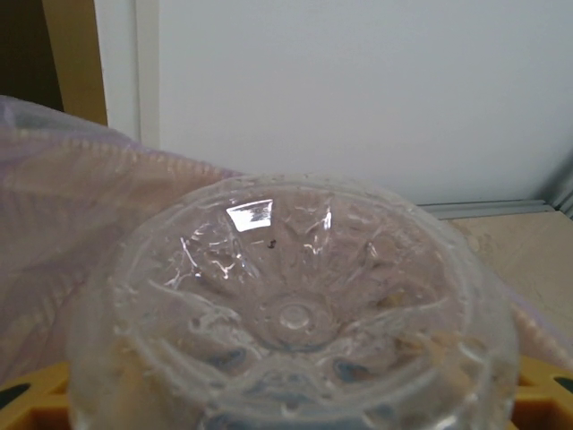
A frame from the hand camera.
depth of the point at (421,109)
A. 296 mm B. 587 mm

B

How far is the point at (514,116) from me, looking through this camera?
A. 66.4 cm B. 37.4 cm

A

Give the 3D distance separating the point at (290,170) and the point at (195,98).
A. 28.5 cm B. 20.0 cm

B

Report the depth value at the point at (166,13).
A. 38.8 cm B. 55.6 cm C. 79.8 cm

A

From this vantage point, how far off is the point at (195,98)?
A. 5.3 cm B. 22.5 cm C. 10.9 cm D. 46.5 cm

D

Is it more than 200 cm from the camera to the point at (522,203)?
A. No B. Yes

A

